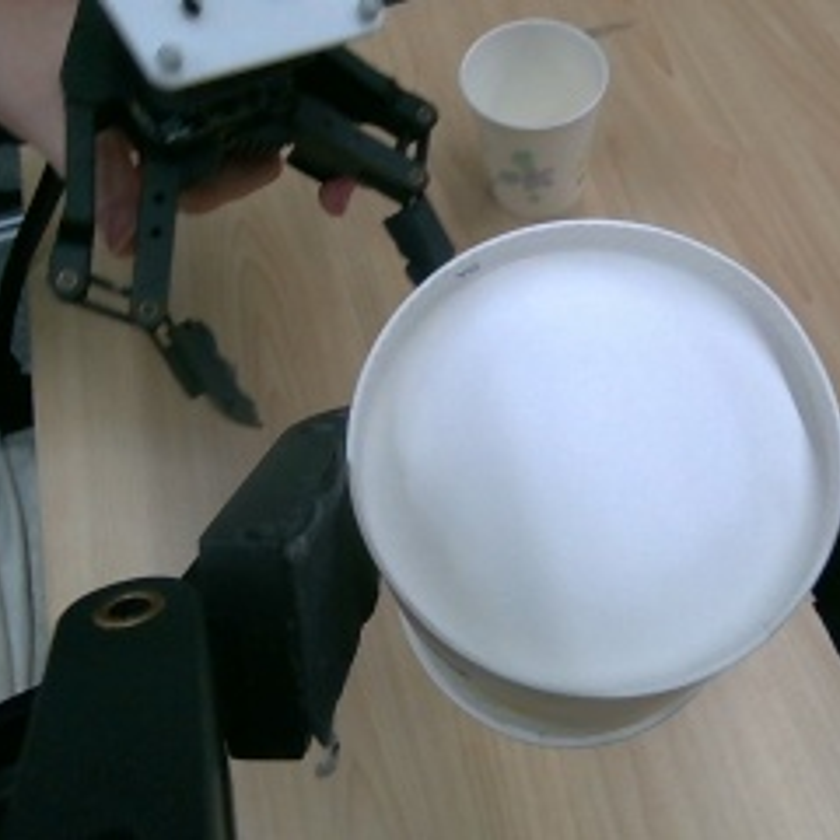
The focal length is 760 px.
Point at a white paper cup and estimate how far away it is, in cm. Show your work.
Position in the image: (600, 463)
Edges: (382, 569), (822, 370)
Size in the image = √((822 - 382)² + (569 - 370)²) = 483 px
Physical size ≈ 5.3 cm
Depth = focal length · physical size / size in the image = 760 · 5.3 / 483 = 8.3 cm
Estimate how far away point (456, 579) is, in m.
0.08
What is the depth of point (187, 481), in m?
0.38
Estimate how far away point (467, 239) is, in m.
0.43
